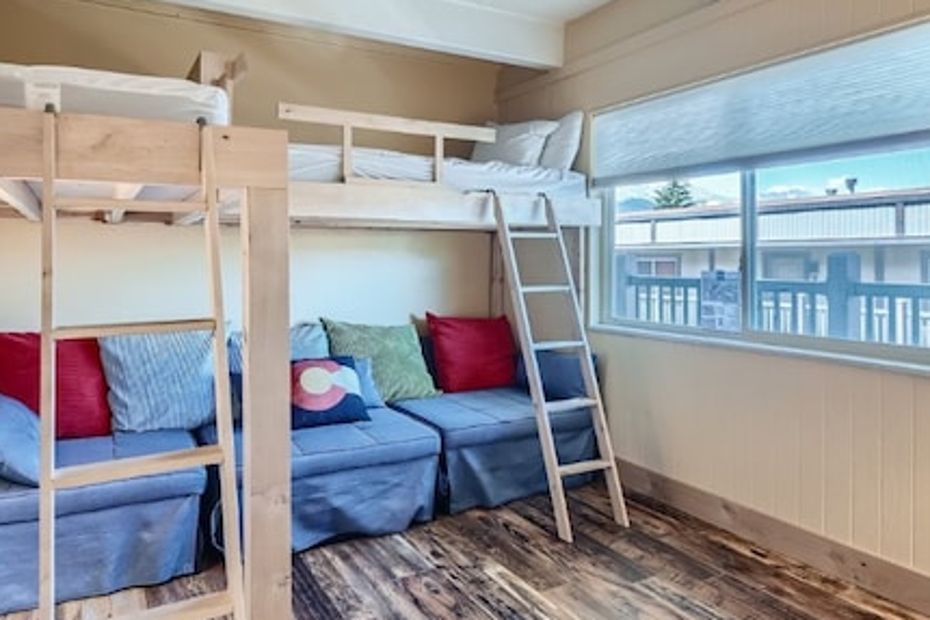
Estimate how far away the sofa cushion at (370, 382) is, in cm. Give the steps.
Edge pixels: (358, 357), (377, 408)
Physical size ~ 29.3 cm
Size in pixels = sqrt((377 - 358)**2 + (408 - 357)**2) = 54 px
Focal length ~ 660 px
Distance = focal length * physical size / size in pixels = 660 * 29.3 / 54 = 358.1 cm
